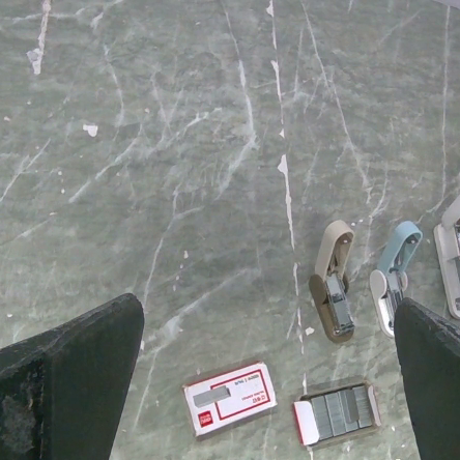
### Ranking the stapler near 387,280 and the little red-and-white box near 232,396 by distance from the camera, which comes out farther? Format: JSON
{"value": "stapler"}

